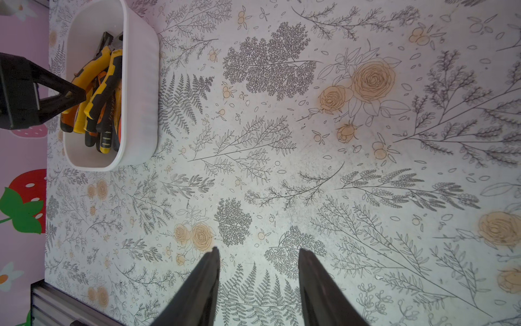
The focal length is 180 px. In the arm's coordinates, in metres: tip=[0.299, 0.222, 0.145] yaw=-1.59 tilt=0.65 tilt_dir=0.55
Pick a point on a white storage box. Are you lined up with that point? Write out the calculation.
White storage box: at (105, 15)
Going straight down, the gripper lands at: (300, 213)
Gap right in the picture ≈ -0.308 m
Gap up in the picture ≈ 0.286 m
Picture right, in the arm's axes = (cos(yaw), sin(yaw)) = (cos(-1.59), sin(-1.59)) = (-0.019, -1.000)
Picture up, in the arm's axes = (-sin(yaw), cos(yaw)) = (1.000, -0.019)
Move = gap right × picture right + gap up × picture up = -0.308 × (-0.019, -1.000) + 0.286 × (1.000, -0.019) = (0.292, 0.303) m
Target = tip + move = (0.299, 0.222) + (0.292, 0.303) = (0.591, 0.525) m
Distance to move = √(0.292² + 0.303²) = 0.421 m
Lined up (within 0.02 m)? 0.421 ≥ 0.02, so no
